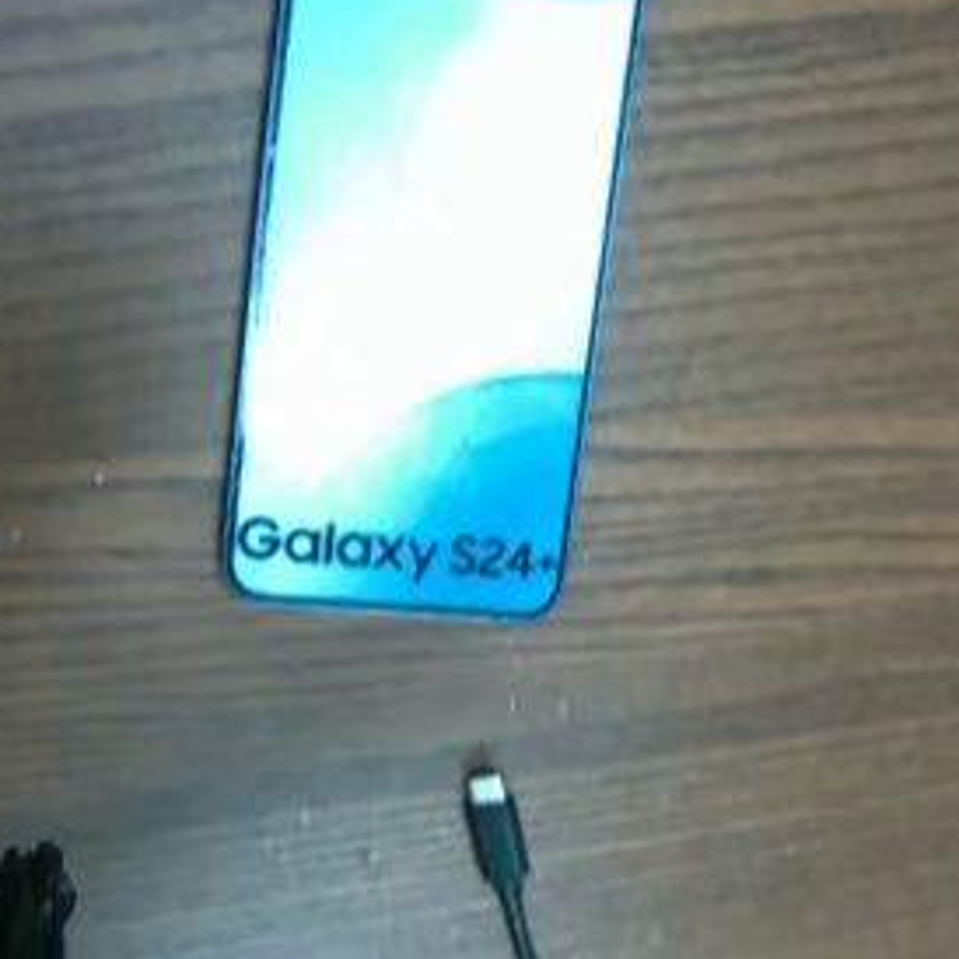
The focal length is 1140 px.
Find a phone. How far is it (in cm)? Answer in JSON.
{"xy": [463, 1], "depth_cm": 23.4}
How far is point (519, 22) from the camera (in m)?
0.238
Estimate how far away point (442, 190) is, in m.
0.239
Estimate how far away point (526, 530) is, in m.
0.257
